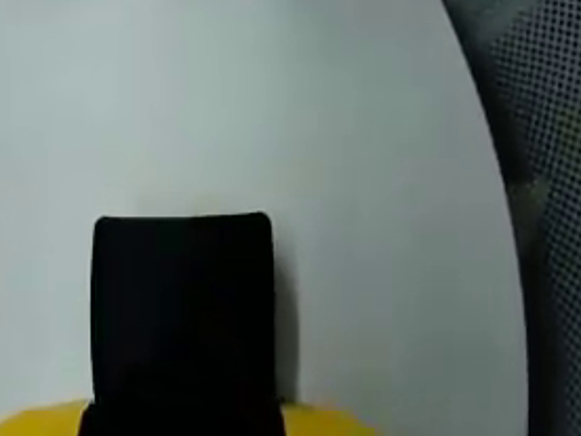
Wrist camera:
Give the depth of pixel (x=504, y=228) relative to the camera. 16.1 cm
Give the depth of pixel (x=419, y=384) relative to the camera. 14.0 cm
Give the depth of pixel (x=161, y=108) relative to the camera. 15.8 cm
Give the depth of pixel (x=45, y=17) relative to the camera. 16.6 cm
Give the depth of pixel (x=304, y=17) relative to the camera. 18.0 cm
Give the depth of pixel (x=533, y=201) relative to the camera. 18.3 cm
